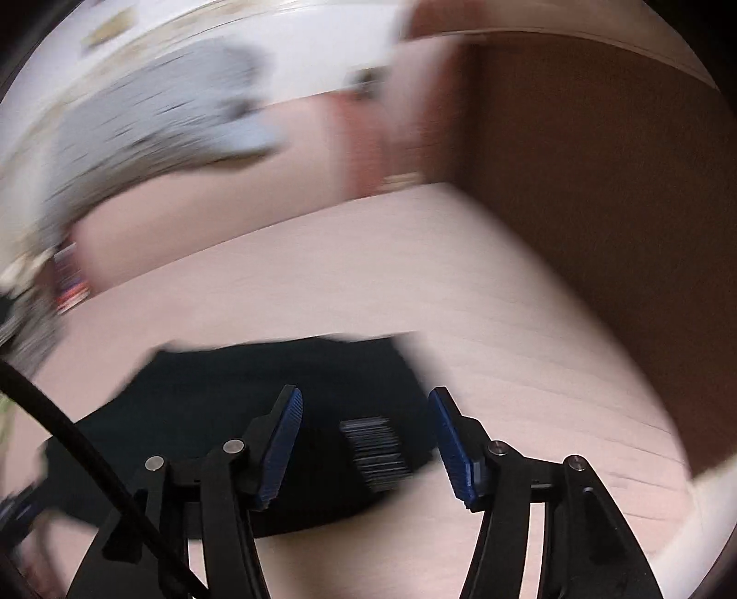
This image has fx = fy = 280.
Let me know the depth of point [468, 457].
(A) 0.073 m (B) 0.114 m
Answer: A
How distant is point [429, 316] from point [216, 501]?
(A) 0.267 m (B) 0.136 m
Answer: A
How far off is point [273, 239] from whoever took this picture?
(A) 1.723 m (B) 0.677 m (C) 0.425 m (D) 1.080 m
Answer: C
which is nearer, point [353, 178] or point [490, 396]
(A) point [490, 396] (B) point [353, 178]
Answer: A
